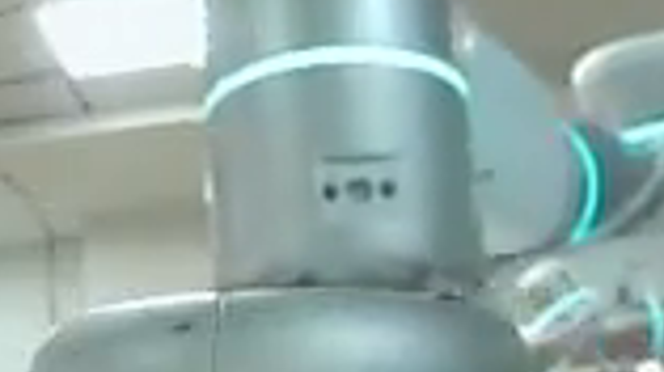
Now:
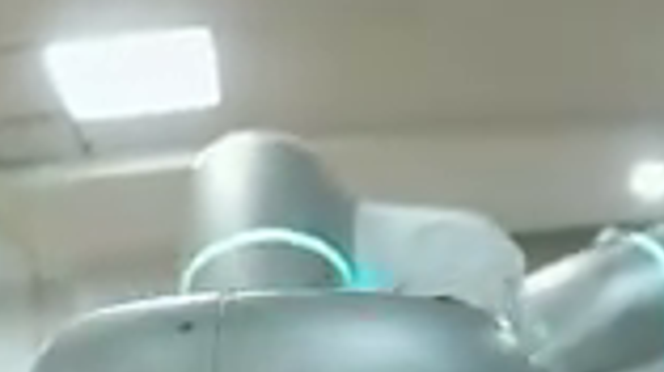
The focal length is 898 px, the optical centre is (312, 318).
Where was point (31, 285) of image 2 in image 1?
[44, 239]
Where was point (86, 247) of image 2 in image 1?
[94, 201]
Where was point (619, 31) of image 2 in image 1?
out of view
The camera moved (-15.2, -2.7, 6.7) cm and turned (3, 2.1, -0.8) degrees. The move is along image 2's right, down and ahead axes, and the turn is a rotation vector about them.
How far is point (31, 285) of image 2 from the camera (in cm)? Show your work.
Same point in image 1: (44, 239)
Lens distortion: too large to triangulate
Estimated depth: about 502.7 cm
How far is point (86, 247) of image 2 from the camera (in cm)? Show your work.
Same point in image 1: (94, 201)
Lens distortion: small
Corrected for the turn = (94, 201) rotated by (-3, -2.1, 0.8) degrees = (61, 244)
Disparity in x = 61 - 86 = -25 px
Pixels from centre = 61 - 312 = -251 px
Depth = (focal length * move right - pixels from centre * move ahead) / disparity = (898 * (-15.2) - (-251) * 6.7) / (-25) = (-13649.6 - (-1681.7)) / (-25) = -11967.9 / (-25) = 478.7 cm
